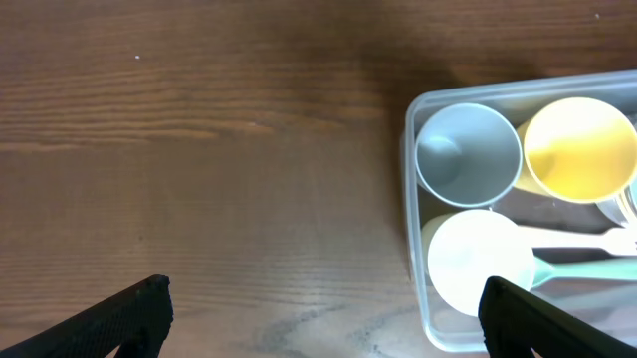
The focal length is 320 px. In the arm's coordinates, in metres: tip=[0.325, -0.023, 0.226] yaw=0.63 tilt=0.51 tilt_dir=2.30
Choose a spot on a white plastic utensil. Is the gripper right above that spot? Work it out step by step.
White plastic utensil: at (615, 242)
Spot straight below the gripper: (332, 225)
Offset right in the image ≈ 0.268 m
Offset up in the image ≈ -0.011 m
Image right, in the arm's axes = (cos(yaw), sin(yaw)) = (cos(0.63), sin(0.63)) = (0.808, 0.589)
Image up, in the arm's axes = (-sin(yaw), cos(yaw)) = (-0.589, 0.808)
Move = offset right × image right + offset up × image up = 0.268 × (0.808, 0.589) + (-0.011) × (-0.589, 0.808) = (0.223, 0.149) m
Target = tip + move = (0.325, -0.023) + (0.223, 0.149) = (0.548, 0.126) m
Length of the move = √(0.223² + 0.149²) = 0.268 m
Lined up (within 0.02 m)? 0.268 ≥ 0.02, so no
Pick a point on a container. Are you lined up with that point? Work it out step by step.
Container: at (600, 301)
Spot straight below the gripper: (332, 225)
Offset right in the image ≈ 0.262 m
Offset up in the image ≈ -0.071 m
Image right, in the arm's axes = (cos(yaw), sin(yaw)) = (cos(0.63), sin(0.63)) = (0.808, 0.589)
Image up, in the arm's axes = (-sin(yaw), cos(yaw)) = (-0.589, 0.808)
Move = offset right × image right + offset up × image up = 0.262 × (0.808, 0.589) + (-0.071) × (-0.589, 0.808) = (0.254, 0.097) m
Target = tip + move = (0.325, -0.023) + (0.254, 0.097) = (0.579, 0.074) m
Length of the move = √(0.254² + 0.097²) = 0.272 m
Lined up (within 0.02 m)? 0.272 ≥ 0.02, so no
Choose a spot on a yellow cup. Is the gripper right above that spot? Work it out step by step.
Yellow cup: at (578, 137)
Spot straight below the gripper: (332, 225)
Offset right in the image ≈ 0.193 m
Offset up in the image ≈ 0.077 m
Image right, in the arm's axes = (cos(yaw), sin(yaw)) = (cos(0.63), sin(0.63)) = (0.808, 0.589)
Image up, in the arm's axes = (-sin(yaw), cos(yaw)) = (-0.589, 0.808)
Move = offset right × image right + offset up × image up = 0.193 × (0.808, 0.589) + 0.077 × (-0.589, 0.808) = (0.111, 0.176) m
Target = tip + move = (0.325, -0.023) + (0.111, 0.176) = (0.436, 0.153) m
Length of the move = √(0.111² + 0.176²) = 0.208 m
Lined up (within 0.02 m)? 0.208 ≥ 0.02, so no
